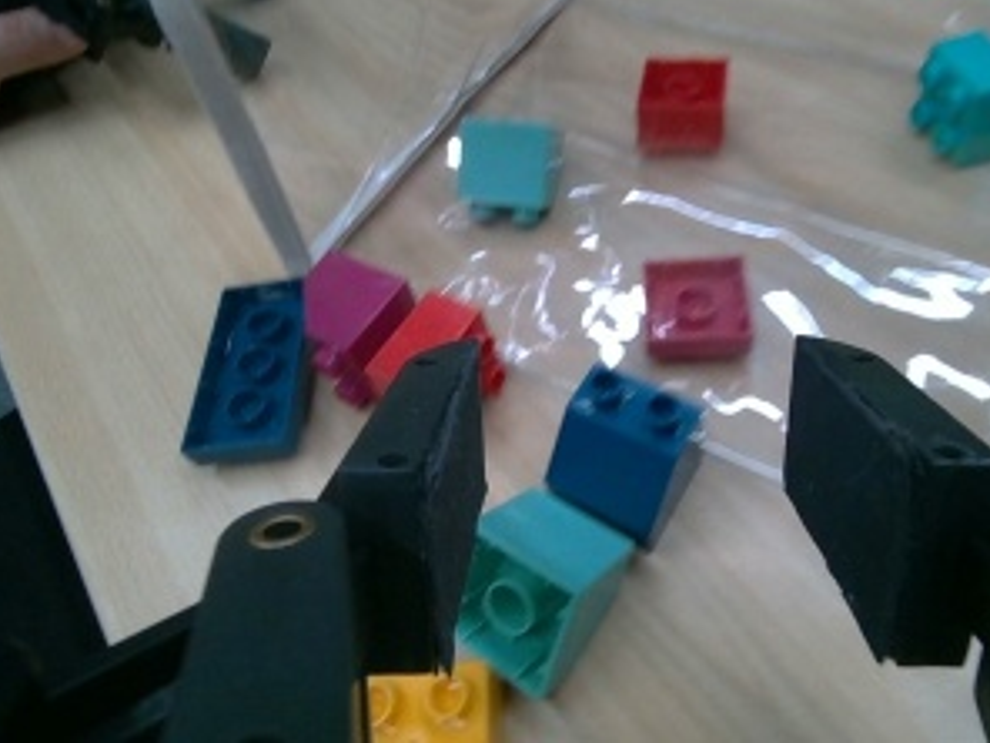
[request] Were the photo reflected across its vertical midline, where would the dark pink brick at (x=697, y=302) end up, left or right?
[reply] left
[request] In top-left-origin pixel coordinates, is the y of the turquoise brick at (x=971, y=95) minus the y of the dark pink brick at (x=697, y=302) negative or positive?
[reply] negative
[request] To tow the turquoise brick at (x=971, y=95) farther from the magenta brick at (x=356, y=309), which way should the robot drag it, left or right?
[reply] right
[request] Which direction, right or left as seen by the camera, moves the dark pink brick at (x=697, y=302) horizontally farther from the pale teal brick at (x=510, y=162)?
[reply] right
[request] Which is nearer to bumping into the top border of the picture: the dark pink brick at (x=697, y=302) or the pale teal brick at (x=510, y=162)?
[reply] the pale teal brick
[request] Someone faces the lens and wants the magenta brick at (x=356, y=309). Starting from the turquoise brick at (x=971, y=95), which way should they reach, their right or left?
[reply] right
